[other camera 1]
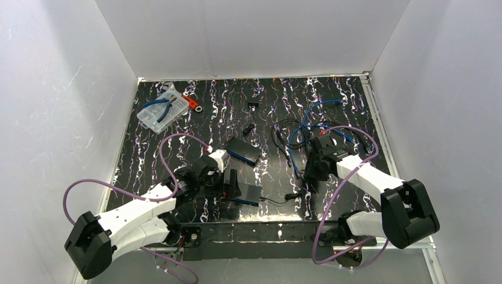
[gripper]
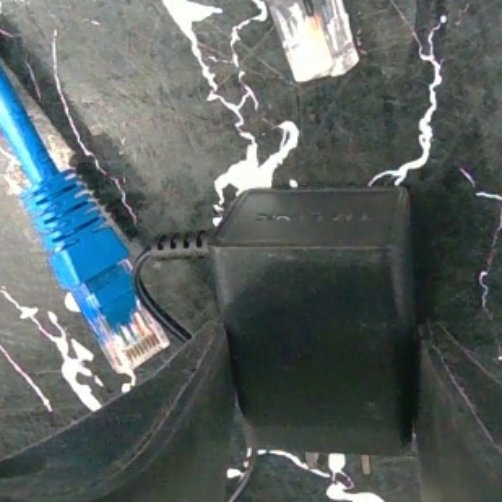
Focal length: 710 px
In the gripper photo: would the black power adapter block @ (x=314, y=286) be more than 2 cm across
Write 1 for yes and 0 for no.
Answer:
1
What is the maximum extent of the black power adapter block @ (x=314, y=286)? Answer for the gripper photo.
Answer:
Roughly 5.2 cm.
